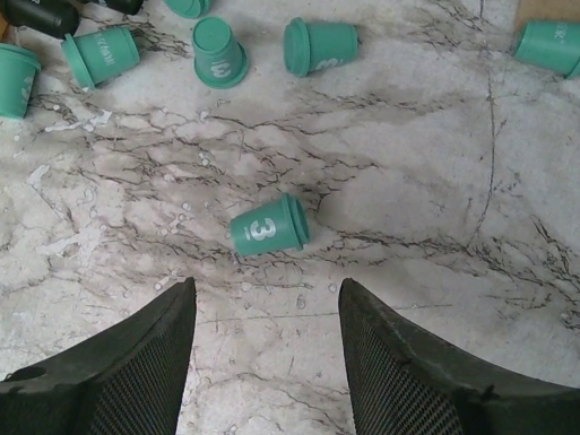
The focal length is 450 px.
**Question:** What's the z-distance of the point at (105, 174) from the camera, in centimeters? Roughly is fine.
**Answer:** 30 cm

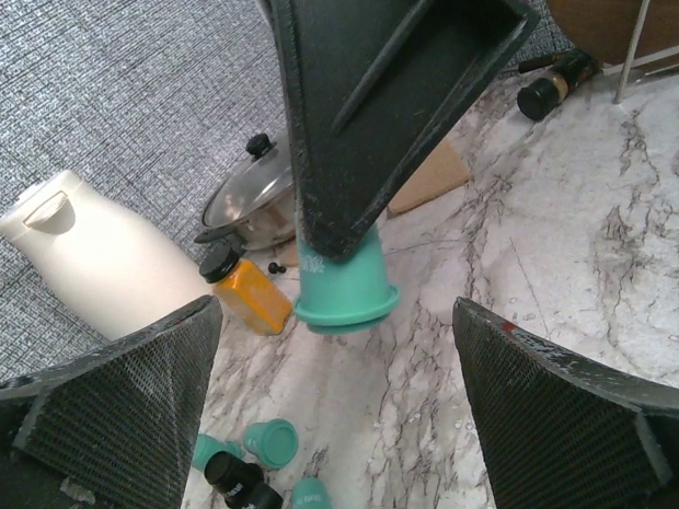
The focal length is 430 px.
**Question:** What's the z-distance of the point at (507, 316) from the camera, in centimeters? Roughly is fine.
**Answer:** 33 cm

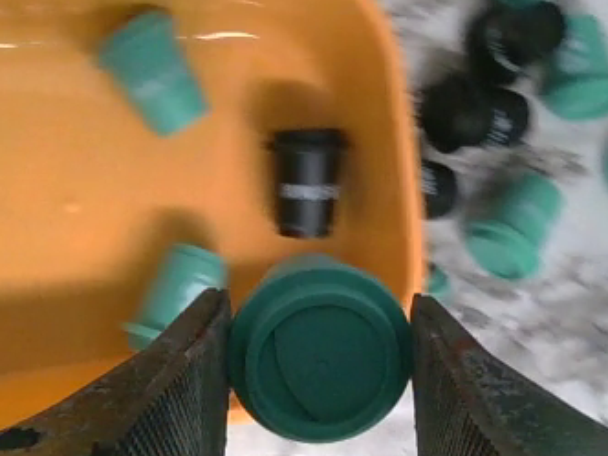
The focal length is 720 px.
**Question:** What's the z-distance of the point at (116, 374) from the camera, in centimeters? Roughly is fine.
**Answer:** 10 cm

